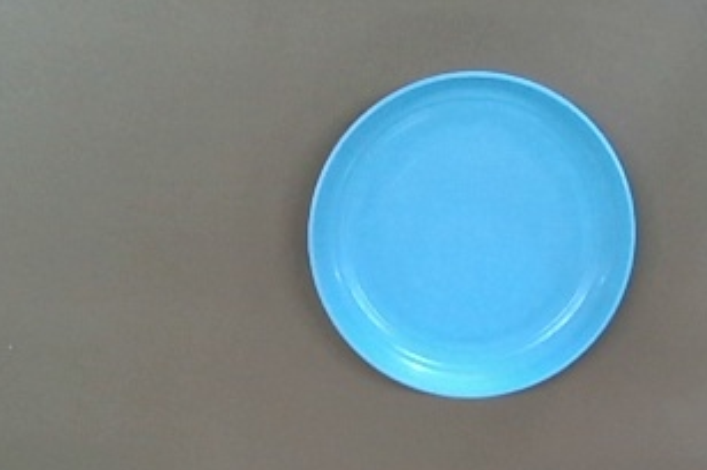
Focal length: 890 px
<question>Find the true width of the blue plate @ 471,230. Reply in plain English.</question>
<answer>For the blue plate @ 471,230, the width is 20.0 cm.</answer>
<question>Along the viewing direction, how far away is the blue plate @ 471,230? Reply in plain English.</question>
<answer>Looking through the camera, the blue plate @ 471,230 is about 55.6 cm away.</answer>
